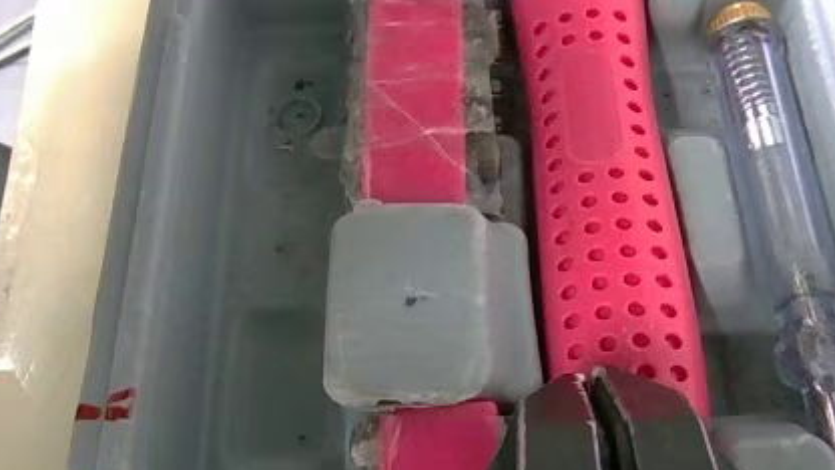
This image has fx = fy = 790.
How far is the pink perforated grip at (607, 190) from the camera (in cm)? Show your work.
Actual size ≈ 2.0 cm
Edge pixels: (535, 198), (669, 184)
Size in the image = sqrt((669 - 535)^2 + (198 - 184)^2) = 135 px
Depth = focal length * actual size / size in the image = 790 * 2.0 / 135 = 11.7 cm
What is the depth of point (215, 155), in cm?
12.6
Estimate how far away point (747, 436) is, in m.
0.104
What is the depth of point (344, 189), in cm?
11.7
